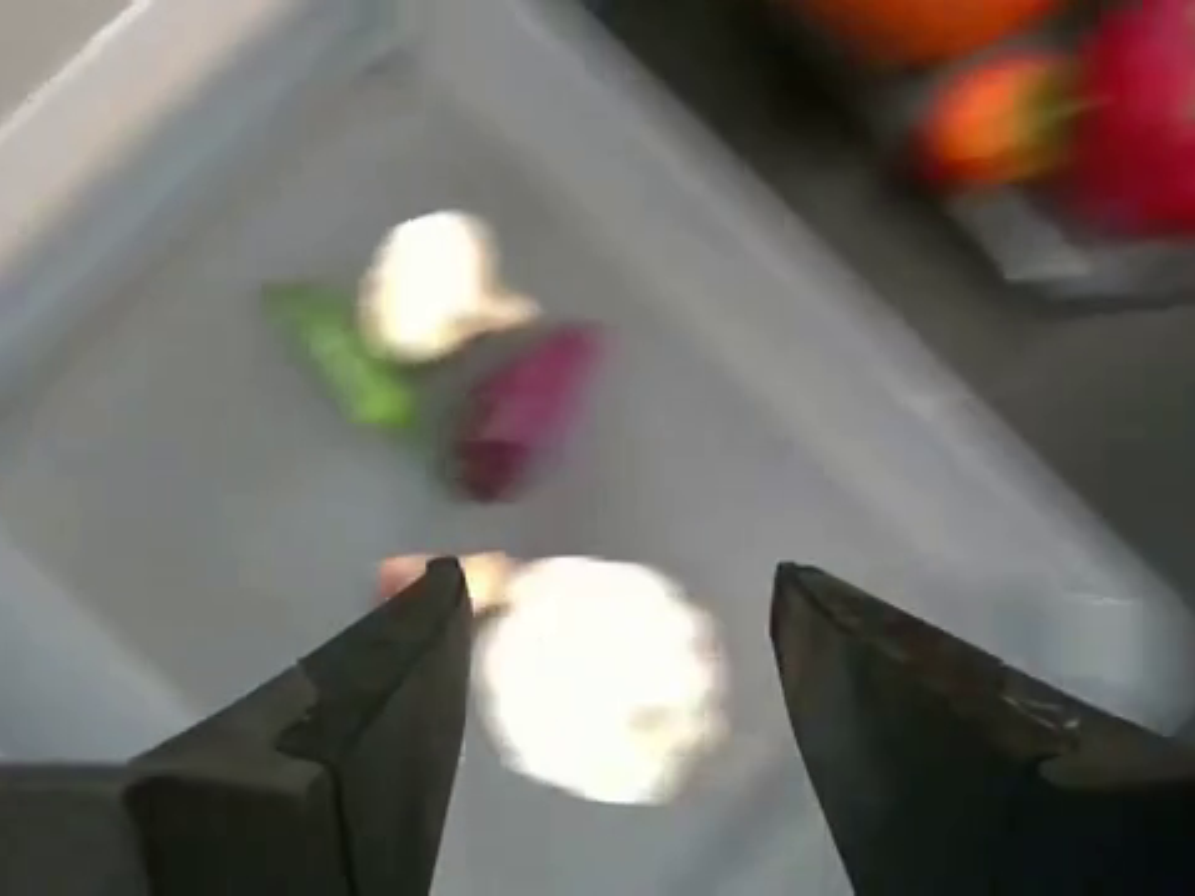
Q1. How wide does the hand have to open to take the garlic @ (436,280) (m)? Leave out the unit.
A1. 0.042

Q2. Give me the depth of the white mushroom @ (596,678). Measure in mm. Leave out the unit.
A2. 186

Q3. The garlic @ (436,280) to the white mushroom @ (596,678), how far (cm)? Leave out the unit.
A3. 11.0

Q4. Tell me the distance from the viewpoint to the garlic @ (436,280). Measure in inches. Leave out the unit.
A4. 8.5

